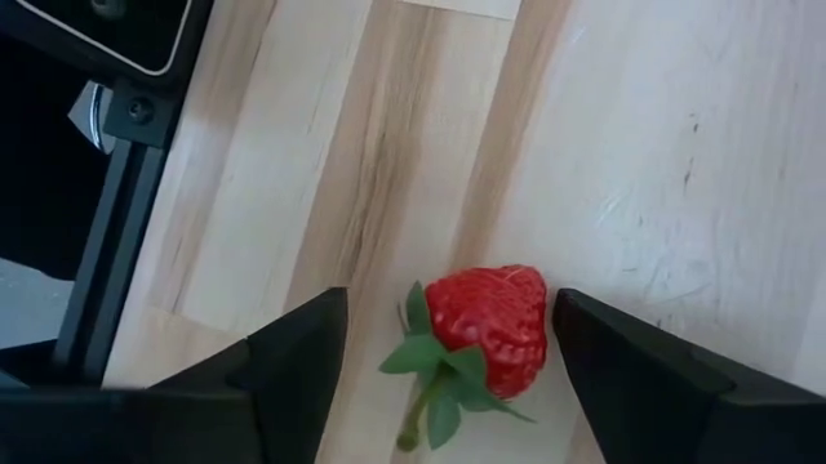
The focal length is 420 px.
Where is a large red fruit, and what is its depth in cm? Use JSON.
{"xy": [485, 302], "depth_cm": 9.4}
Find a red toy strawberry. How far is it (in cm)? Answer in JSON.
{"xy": [471, 348], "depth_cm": 9.2}
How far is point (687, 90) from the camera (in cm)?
10.5
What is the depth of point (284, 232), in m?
0.124
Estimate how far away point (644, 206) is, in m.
0.106
